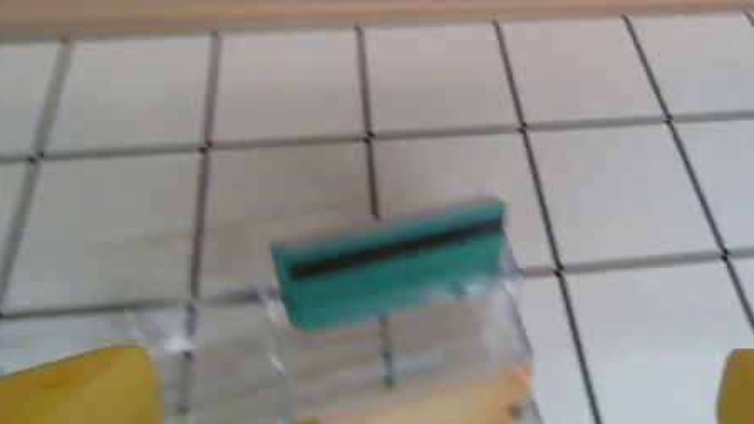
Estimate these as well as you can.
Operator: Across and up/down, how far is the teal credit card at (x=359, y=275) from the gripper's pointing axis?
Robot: left by 2.9 centimeters, then down by 8.7 centimeters
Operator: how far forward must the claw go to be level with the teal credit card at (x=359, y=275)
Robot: around 13.4 centimeters
